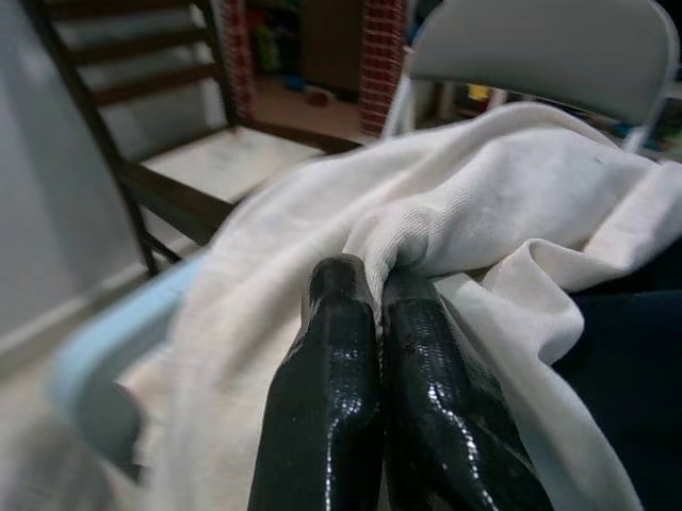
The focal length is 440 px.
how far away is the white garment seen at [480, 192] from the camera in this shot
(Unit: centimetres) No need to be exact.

Around 11cm

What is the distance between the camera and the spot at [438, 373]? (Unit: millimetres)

Around 60mm

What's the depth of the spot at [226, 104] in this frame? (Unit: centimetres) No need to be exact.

Around 103cm

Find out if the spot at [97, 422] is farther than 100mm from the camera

Yes

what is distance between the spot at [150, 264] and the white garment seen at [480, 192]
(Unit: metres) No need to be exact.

Around 1.07m

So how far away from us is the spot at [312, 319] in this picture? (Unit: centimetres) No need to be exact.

Around 7cm

